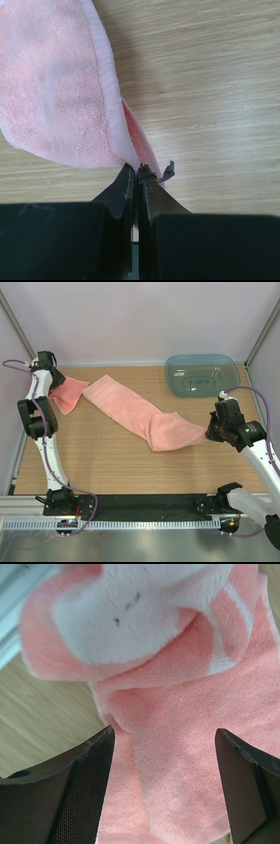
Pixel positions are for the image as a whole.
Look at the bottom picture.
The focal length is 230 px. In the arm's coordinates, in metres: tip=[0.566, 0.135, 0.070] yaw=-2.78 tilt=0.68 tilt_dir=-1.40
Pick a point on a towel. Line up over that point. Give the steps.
Towel: at (183, 716)
Spot straight below the gripper: (161, 720)
Error right in the picture ≈ 0.019 m
Error up in the picture ≈ 0.002 m
Picture right, in the arm's axes = (cos(yaw), sin(yaw)) = (cos(-2.78), sin(-2.78)) = (-0.935, -0.354)
Picture up, in the arm's axes = (-sin(yaw), cos(yaw)) = (0.354, -0.935)
Move = error right · picture right + error up · picture up = 0.019 · (-0.935, -0.354) + 0.002 · (0.354, -0.935) = (-0.017, -0.009) m
Goal = tip + move = (0.566, 0.135) + (-0.017, -0.009) = (0.549, 0.126) m
Distance to move = √((-0.017)² + (-0.009)²) = 0.019 m
Lined up before moving (within 0.02 m)? 0.019 < 0.02, so yes
